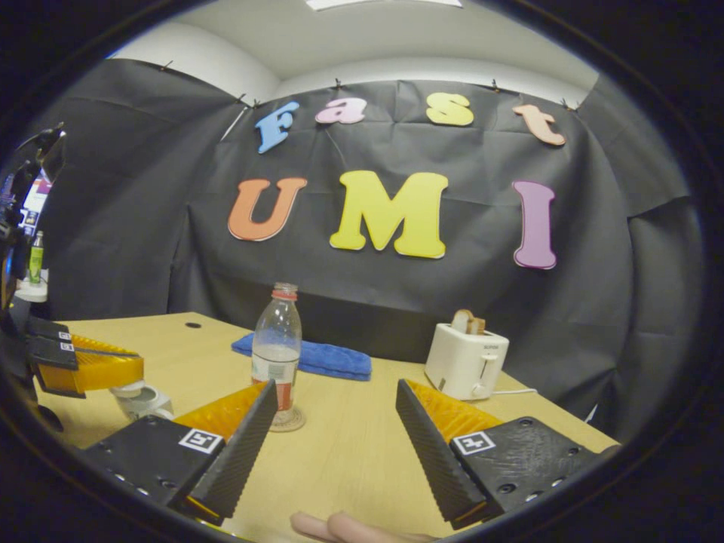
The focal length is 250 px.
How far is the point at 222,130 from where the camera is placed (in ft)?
3.186

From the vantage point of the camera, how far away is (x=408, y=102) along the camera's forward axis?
771 millimetres

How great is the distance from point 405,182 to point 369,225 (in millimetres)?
195

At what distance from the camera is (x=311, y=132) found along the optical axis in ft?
2.829

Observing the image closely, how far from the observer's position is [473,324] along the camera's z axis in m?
0.493

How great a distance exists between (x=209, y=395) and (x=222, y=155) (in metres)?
1.214

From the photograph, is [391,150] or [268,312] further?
[391,150]

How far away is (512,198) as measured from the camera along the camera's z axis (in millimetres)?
580

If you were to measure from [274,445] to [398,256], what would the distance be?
587 mm

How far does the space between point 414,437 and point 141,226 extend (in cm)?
117.8

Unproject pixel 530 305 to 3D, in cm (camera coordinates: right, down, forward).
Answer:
(46.9, 10.2, 54.9)

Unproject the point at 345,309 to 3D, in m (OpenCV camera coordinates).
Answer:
(-0.048, 0.125, 0.694)

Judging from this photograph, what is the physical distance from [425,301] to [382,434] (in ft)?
1.403

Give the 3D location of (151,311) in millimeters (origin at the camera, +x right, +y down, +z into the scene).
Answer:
(-906, 194, 747)

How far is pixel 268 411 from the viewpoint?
10.9 centimetres

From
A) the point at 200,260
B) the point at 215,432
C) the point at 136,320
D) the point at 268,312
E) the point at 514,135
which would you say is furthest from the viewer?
the point at 200,260

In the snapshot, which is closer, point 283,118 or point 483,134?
point 483,134

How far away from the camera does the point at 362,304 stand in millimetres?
681

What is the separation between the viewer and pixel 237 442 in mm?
64

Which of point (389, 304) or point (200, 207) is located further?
point (200, 207)

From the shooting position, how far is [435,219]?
2.163 feet

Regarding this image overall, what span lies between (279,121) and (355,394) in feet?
4.282

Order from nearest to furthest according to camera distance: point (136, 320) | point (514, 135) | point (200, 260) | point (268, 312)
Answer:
point (268, 312) → point (136, 320) → point (514, 135) → point (200, 260)
